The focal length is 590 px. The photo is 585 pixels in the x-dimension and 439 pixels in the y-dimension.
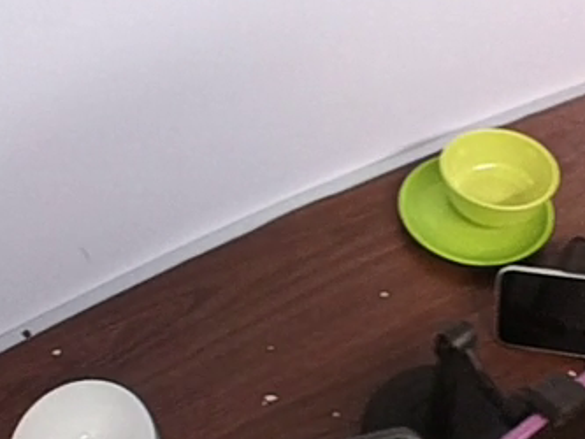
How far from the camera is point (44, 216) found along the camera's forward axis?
50.5 cm

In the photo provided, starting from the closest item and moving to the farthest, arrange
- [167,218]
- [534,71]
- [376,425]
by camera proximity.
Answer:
[376,425] < [167,218] < [534,71]

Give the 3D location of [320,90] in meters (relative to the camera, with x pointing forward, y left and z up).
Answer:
(0.562, -0.026, 0.124)

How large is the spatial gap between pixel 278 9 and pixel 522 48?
0.321 metres

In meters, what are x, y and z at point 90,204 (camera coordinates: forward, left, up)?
(0.520, 0.184, 0.017)

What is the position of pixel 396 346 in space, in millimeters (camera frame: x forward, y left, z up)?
(480, -86, -106)

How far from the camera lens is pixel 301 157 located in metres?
0.603

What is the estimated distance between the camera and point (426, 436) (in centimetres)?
40.4

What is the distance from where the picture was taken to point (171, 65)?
0.477 meters

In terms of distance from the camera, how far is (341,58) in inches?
21.54

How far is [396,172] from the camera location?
628 mm

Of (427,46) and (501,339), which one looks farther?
(427,46)

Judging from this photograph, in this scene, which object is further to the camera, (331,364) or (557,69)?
(557,69)

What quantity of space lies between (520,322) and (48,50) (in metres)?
0.430

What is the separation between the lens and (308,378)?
47.1 cm

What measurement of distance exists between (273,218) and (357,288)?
4.89 inches

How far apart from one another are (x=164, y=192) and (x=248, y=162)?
87 millimetres

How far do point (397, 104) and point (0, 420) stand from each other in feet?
1.653

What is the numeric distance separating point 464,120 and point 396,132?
9.9 centimetres

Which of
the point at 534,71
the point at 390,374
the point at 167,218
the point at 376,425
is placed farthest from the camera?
the point at 534,71

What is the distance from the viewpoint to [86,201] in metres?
0.518

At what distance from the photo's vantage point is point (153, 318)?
53.1 centimetres

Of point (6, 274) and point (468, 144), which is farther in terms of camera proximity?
point (468, 144)
